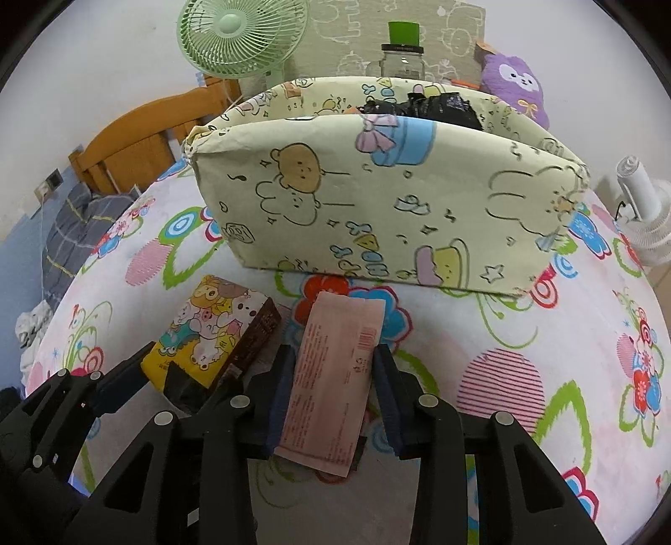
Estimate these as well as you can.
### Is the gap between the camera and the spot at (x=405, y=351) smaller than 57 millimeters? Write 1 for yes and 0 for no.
0

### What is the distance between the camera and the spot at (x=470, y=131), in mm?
Roughly 72 millimeters

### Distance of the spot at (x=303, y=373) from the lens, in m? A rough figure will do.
Roughly 0.12 meters

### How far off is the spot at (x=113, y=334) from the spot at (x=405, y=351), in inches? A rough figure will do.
Roughly 8 inches

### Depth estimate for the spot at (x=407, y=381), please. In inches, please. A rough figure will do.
Roughly 4 inches

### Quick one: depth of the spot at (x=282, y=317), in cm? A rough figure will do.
Roughly 15 centimeters

